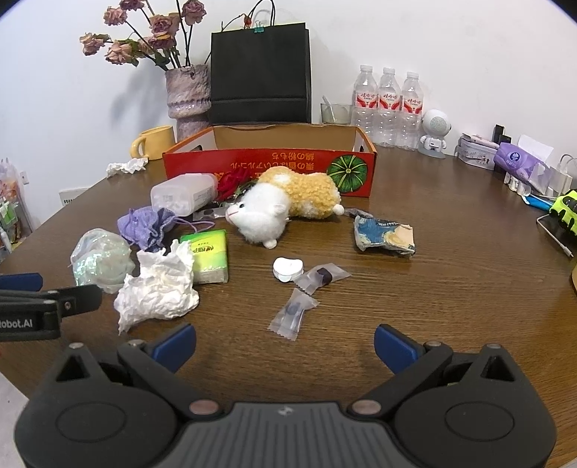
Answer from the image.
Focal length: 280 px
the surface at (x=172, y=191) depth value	32.9cm
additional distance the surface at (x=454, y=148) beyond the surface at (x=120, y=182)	17.3cm
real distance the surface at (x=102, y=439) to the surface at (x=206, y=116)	81.2cm
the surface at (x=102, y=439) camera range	3.4cm
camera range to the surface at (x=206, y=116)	72.3cm
